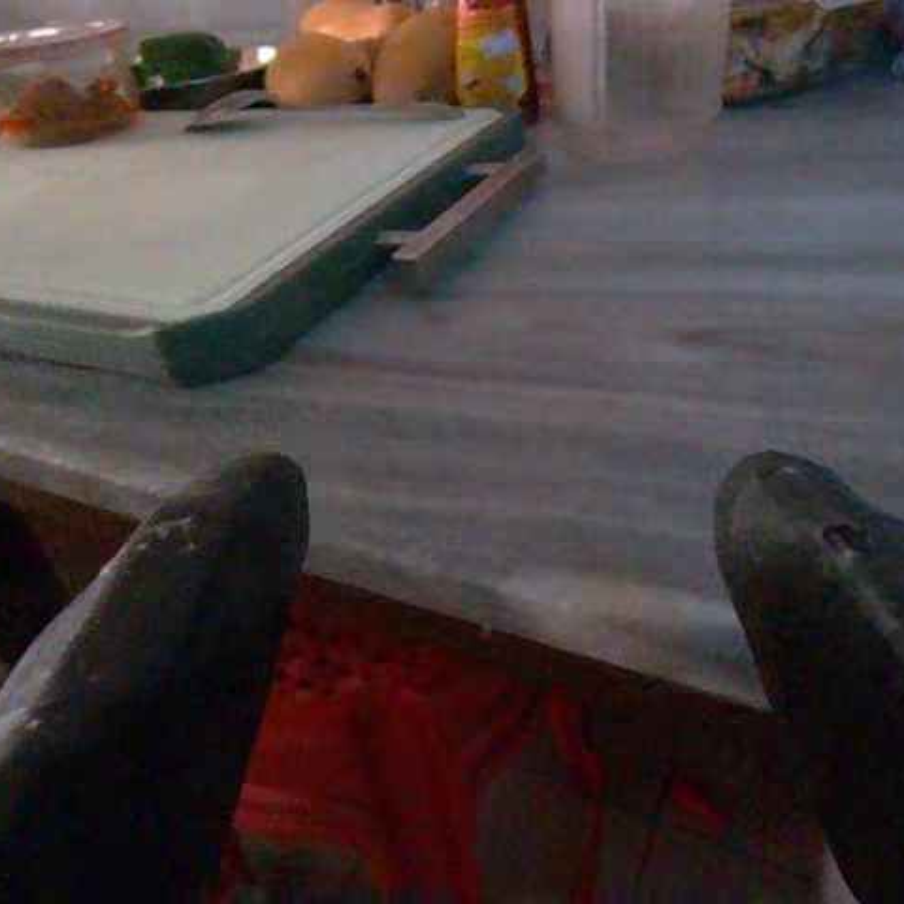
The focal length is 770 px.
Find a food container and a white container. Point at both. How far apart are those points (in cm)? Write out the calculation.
Food container: at (53, 83), depth ~ 45.8 cm
White container: at (639, 64), depth ~ 37.2 cm
Offset across the image ~ 33.7 cm
Depth offset = 45.8 - 37.2 = 8.6 cm
Total distance = sqrt(offset across the image**2 + depth offset**2) = sqrt(33.7**2 + 8.6**2) = 34.8 cm
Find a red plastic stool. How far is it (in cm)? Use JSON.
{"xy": [383, 739], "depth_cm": 45.2}
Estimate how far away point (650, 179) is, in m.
0.361
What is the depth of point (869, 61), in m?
0.498
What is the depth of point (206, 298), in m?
0.244
